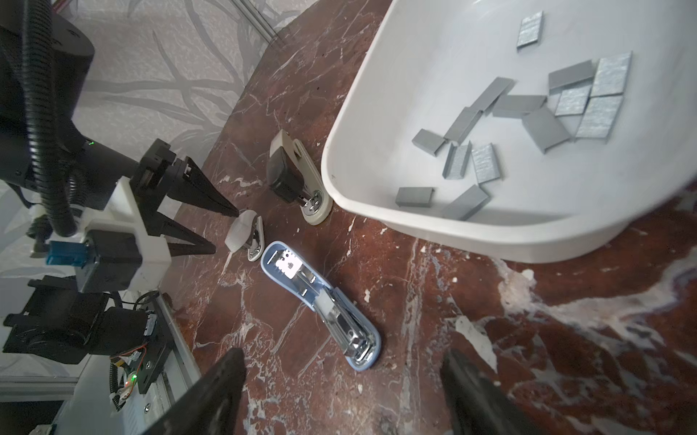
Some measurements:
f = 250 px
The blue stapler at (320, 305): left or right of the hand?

left

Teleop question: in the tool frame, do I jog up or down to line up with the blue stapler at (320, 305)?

down

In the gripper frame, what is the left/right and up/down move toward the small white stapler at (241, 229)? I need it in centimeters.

11.1 cm left; 5.2 cm down

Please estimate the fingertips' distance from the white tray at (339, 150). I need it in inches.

5.0 in

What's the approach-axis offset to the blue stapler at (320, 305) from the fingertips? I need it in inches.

3.1 in

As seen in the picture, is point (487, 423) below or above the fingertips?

below

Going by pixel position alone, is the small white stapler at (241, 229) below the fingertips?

no

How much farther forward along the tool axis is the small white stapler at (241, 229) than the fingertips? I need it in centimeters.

19.1 cm

